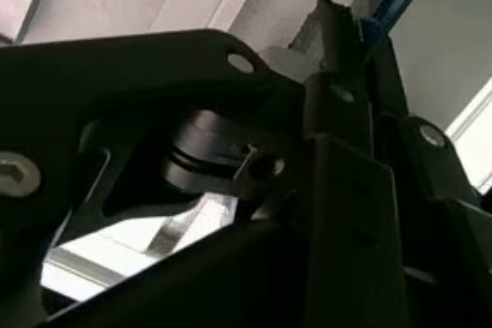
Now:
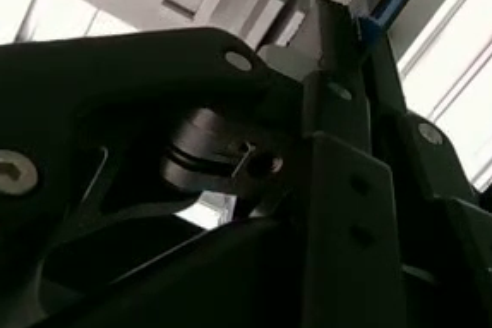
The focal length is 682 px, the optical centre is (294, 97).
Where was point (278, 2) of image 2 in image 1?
hidden
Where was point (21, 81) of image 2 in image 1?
on the gripper
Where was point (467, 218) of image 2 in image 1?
on the gripper
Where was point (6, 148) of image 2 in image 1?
on the gripper
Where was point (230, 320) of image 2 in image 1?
on the gripper
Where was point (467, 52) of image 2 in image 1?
out of view
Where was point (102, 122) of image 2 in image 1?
on the gripper
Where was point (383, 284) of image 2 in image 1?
on the gripper
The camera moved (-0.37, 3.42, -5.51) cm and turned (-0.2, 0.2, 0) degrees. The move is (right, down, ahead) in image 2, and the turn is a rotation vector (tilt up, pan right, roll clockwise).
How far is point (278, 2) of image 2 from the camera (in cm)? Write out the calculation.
Match in image 1: hidden, so can't triangulate
Depth ~ 23.1 cm
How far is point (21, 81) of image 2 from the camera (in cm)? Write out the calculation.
Match in image 1: it moves with the camera, so can't triangulate
Depth ~ 8.8 cm
